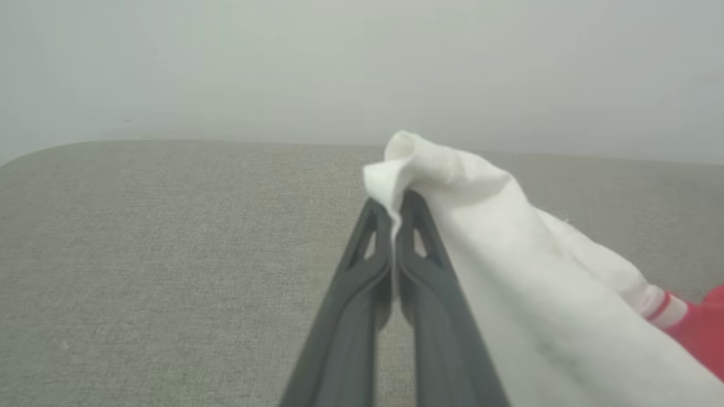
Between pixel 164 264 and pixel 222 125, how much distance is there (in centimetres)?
38.1

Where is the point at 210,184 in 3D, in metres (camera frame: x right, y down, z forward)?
(-0.139, -0.018, 0.391)

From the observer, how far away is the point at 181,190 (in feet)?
1.260

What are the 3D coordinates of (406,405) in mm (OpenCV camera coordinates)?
(24, 109, 224)

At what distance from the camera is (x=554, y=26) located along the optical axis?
0.538m

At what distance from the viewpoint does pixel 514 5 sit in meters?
0.523

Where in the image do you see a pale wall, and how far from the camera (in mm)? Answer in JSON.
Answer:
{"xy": [417, 13], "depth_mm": 534}

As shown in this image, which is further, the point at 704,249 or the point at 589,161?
the point at 589,161

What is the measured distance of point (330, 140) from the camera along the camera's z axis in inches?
25.73

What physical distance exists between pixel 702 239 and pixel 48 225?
0.560 meters

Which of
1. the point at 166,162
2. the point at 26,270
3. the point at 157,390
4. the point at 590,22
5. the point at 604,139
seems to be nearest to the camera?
the point at 157,390

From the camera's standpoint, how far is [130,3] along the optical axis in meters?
0.539

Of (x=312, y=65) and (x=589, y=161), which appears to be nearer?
(x=589, y=161)

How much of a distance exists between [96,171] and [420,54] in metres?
0.414

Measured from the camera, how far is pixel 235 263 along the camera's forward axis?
308 millimetres

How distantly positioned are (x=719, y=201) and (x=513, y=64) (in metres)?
0.321

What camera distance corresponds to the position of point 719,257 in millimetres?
315

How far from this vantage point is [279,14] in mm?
541
